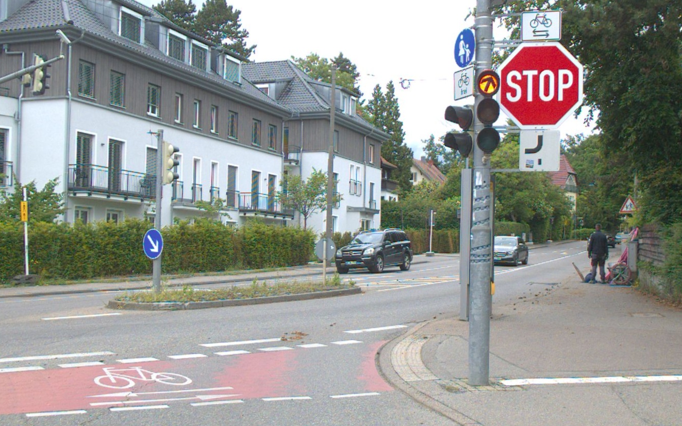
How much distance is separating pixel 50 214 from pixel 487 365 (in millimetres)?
25786

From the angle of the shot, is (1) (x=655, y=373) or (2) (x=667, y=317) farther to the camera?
(2) (x=667, y=317)

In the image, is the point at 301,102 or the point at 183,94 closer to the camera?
the point at 183,94

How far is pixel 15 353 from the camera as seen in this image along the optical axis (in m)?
10.4

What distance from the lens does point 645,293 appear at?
21288mm

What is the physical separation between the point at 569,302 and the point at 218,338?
30.1 ft

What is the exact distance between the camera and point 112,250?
29.7 meters

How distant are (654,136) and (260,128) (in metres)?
34.2

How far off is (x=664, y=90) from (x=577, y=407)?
1246cm

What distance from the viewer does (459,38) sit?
9022 mm

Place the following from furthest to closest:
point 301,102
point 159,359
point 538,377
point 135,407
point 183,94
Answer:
point 301,102 → point 183,94 → point 159,359 → point 538,377 → point 135,407

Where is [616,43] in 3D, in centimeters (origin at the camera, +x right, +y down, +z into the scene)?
(612, -359, 1860)

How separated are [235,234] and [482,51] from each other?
106ft

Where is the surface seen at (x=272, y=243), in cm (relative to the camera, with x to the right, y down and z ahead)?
(-309, 133, 3770)

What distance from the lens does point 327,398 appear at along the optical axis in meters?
8.10

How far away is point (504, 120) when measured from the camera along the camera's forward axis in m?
9.27

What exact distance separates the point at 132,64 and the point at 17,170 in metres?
7.23

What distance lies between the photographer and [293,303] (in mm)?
18708

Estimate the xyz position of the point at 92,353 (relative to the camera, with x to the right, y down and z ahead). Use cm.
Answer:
(-318, 171, 1060)

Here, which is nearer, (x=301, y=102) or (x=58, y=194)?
(x=58, y=194)

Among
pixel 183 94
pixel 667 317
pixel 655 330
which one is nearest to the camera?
pixel 655 330

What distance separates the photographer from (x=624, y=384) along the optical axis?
28.9 ft

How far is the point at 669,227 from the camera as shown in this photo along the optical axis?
1875 centimetres
